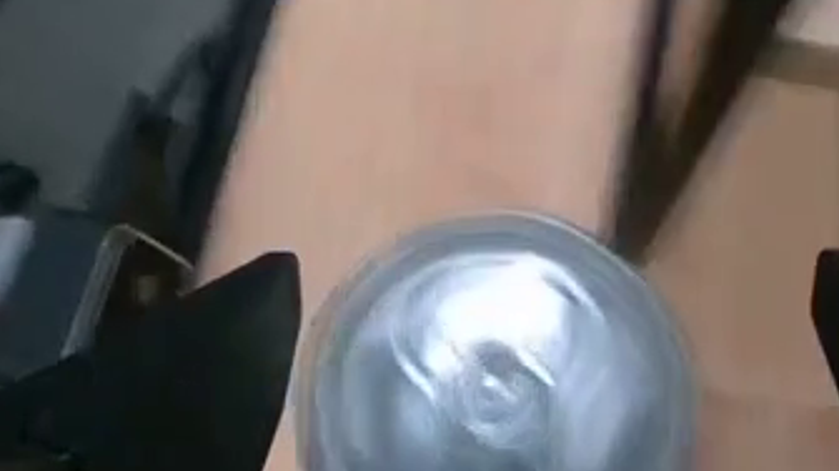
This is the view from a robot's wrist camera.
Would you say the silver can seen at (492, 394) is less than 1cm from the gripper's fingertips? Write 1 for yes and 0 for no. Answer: 0
